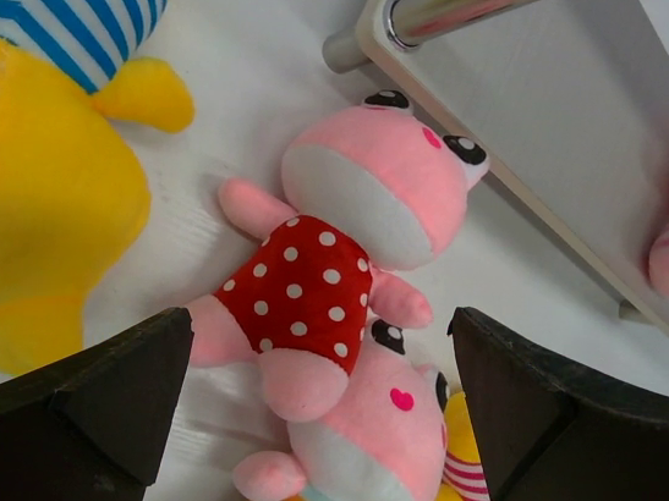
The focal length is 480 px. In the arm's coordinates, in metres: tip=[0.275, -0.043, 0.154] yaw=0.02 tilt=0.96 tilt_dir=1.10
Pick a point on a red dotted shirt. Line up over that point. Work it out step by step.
Red dotted shirt: at (300, 296)
Going straight down, the gripper lands at: (186, 274)
Offset right in the picture ≈ 0.040 m
Offset up in the picture ≈ -0.009 m
Picture right, in the arm's axes = (cos(yaw), sin(yaw)) = (cos(0.02), sin(0.02)) = (1.000, 0.020)
Picture up, in the arm's axes = (-sin(yaw), cos(yaw)) = (-0.020, 1.000)
Move = offset right · picture right + offset up · picture up = 0.040 · (1.000, 0.020) + (-0.009) · (-0.020, 1.000) = (0.040, -0.008) m
Goal = tip + move = (0.275, -0.043) + (0.040, -0.008) = (0.315, -0.051) m
Length of the move = √(0.040² + (-0.008)²) = 0.041 m
Lined up to begin with (within 0.02 m)? 0.041 ≥ 0.02, so no
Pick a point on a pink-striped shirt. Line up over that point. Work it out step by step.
Pink-striped shirt: at (465, 477)
Going straight down, the gripper lands at: (186, 274)
Offset right in the picture ≈ 0.184 m
Offset up in the picture ≈ -0.159 m
Picture right, in the arm's axes = (cos(yaw), sin(yaw)) = (cos(0.02), sin(0.02)) = (1.000, 0.020)
Picture up, in the arm's axes = (-sin(yaw), cos(yaw)) = (-0.020, 1.000)
Move = offset right · picture right + offset up · picture up = 0.184 · (1.000, 0.020) + (-0.159) · (-0.020, 1.000) = (0.187, -0.155) m
Goal = tip + move = (0.275, -0.043) + (0.187, -0.155) = (0.462, -0.198) m
Length of the move = √(0.187² + (-0.155)²) = 0.243 m
Lined up to begin with (within 0.02 m)? 0.243 ≥ 0.02, so no
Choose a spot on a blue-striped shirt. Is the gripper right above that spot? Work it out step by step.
Blue-striped shirt: at (82, 17)
Going straight down, the gripper lands at: (186, 274)
Offset right in the picture ≈ -0.056 m
Offset up in the picture ≈ 0.101 m
Picture right, in the arm's axes = (cos(yaw), sin(yaw)) = (cos(0.02), sin(0.02)) = (1.000, 0.020)
Picture up, in the arm's axes = (-sin(yaw), cos(yaw)) = (-0.020, 1.000)
Move = offset right · picture right + offset up · picture up = -0.056 · (1.000, 0.020) + 0.101 · (-0.020, 1.000) = (-0.058, 0.100) m
Goal = tip + move = (0.275, -0.043) + (-0.058, 0.100) = (0.217, 0.057) m
Length of the move = √((-0.058)² + 0.100²) = 0.116 m
Lined up (within 0.02 m)? 0.116 ≥ 0.02, so no
